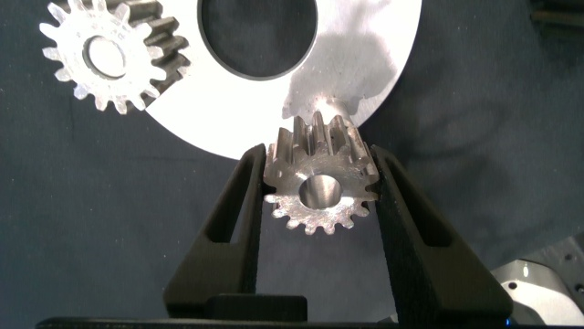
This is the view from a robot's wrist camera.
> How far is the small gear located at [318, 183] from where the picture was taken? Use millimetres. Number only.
113
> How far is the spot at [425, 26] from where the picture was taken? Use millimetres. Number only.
135
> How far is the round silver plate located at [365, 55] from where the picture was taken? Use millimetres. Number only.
137
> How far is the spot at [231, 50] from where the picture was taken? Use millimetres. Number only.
137
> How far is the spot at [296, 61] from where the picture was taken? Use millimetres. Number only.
140
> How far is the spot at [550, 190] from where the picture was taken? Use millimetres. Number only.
188
